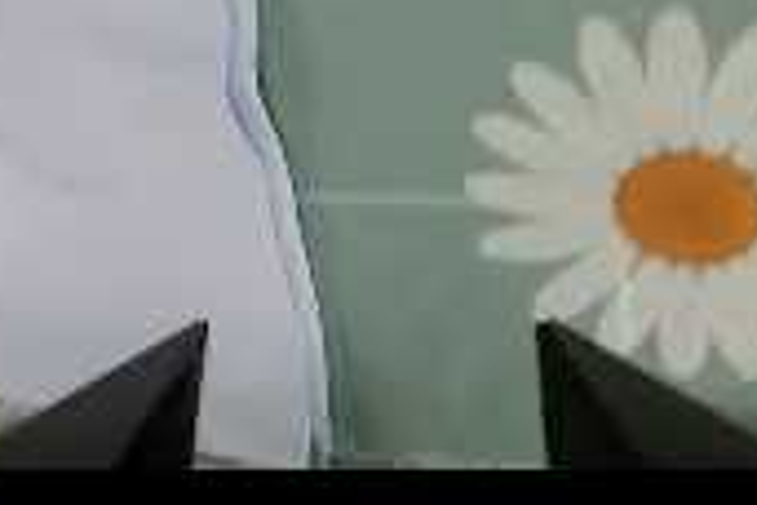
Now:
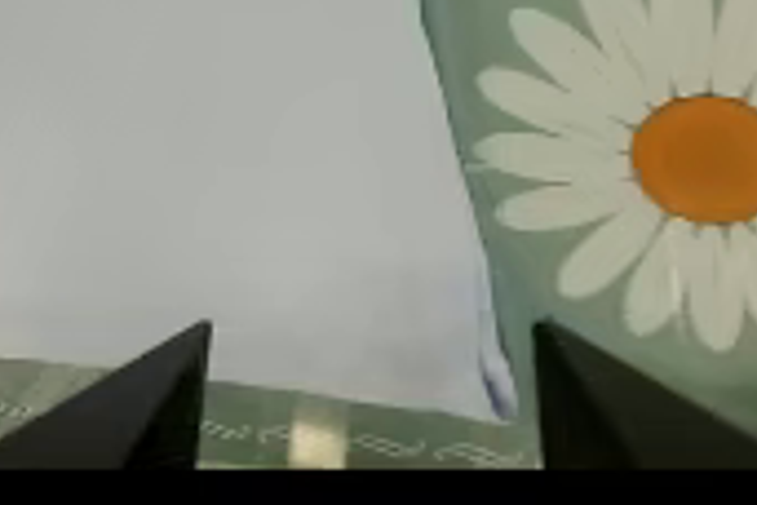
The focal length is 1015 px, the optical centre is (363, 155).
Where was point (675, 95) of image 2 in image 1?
[663, 148]
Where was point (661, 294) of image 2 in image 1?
[633, 323]
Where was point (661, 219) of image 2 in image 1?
[638, 257]
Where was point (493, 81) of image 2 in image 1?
[490, 127]
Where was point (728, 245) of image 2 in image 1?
[700, 284]
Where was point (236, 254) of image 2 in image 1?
[220, 267]
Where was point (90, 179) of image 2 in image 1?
[74, 190]
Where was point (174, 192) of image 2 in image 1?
[161, 207]
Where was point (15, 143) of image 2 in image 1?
out of view
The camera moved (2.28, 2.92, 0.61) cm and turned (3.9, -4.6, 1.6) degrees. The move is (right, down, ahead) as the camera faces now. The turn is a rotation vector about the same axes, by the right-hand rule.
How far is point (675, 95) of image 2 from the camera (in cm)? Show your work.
Match in image 1: (663, 148)
Lens distortion: small
Without the rotation = (663, 148) rotated by (-3.9, 4.6, -1.6) degrees = (755, 208)
Parallax in y = 208 - 95 = 113 px
Pixels from centre = 208 - 155 = 53 px
Depth = (focal length × move down - pixels from centre × move ahead) / parallax = (1015 × 2.92 - 53 × 0.61) / 113 = (2963.8 - 32.33) / 113 = 2931.47 / 113 = 25.9 cm
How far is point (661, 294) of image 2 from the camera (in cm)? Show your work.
Match in image 1: (633, 323)
Lens distortion: small
Without the rotation = (633, 323) rotated by (-3.9, 4.6, -1.6) degrees = (733, 391)
Parallax in y = 391 - 294 = 97 px
Pixels from centre = 391 - 155 = 236 px
Depth = (focal length × move down - pixels from centre × move ahead) / parallax = (1015 × 2.92 - 236 × 0.61) / 97 = (2963.8 - 143.96) / 97 = 2819.84 / 97 = 29.1 cm
